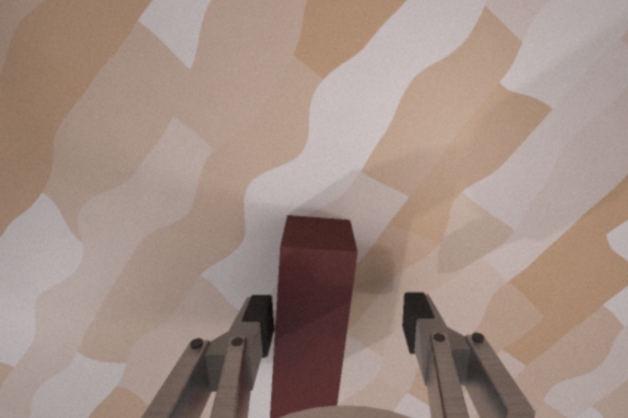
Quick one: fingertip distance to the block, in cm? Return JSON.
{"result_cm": 2.0}

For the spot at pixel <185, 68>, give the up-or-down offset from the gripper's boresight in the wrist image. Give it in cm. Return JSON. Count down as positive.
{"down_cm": -11.0}

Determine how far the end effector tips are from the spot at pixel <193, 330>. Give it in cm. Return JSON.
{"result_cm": 8.6}

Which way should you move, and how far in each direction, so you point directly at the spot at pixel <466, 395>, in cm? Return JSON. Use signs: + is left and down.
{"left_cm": -8.0, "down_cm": 8.4}

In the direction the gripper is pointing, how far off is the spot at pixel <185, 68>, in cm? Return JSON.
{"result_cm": 2.2}

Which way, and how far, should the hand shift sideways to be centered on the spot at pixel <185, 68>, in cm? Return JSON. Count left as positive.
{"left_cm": 6.5}

